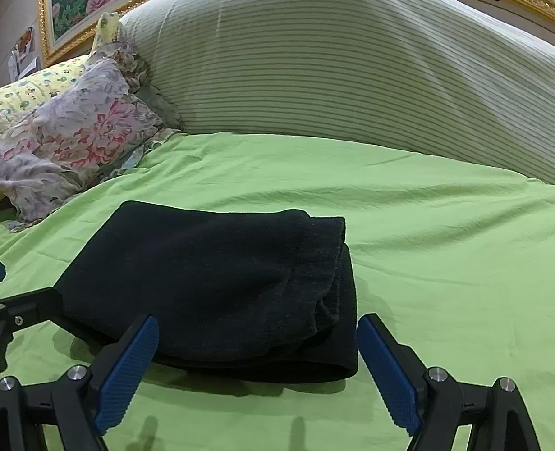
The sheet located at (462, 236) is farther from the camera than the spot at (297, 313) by 12.2 cm.
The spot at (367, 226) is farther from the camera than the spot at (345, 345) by 13.8 cm.
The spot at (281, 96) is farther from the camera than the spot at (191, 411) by 29.5 cm.
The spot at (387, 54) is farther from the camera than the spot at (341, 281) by 15.3 cm.
